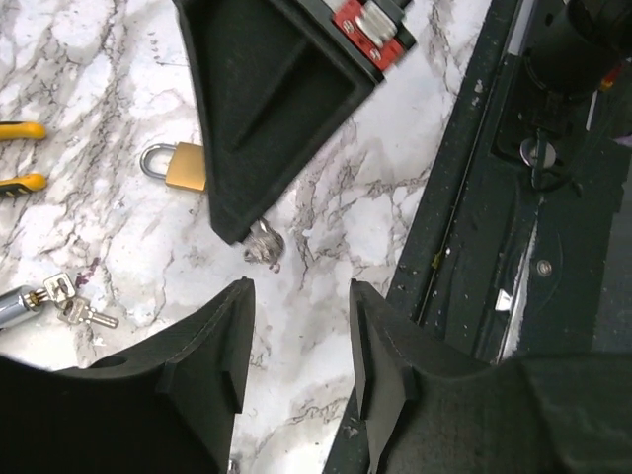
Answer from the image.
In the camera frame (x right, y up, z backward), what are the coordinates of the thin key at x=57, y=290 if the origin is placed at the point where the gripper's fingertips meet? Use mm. [-174, -15, -116]
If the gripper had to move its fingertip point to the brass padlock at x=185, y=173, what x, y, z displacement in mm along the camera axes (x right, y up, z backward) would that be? [-94, 70, -142]
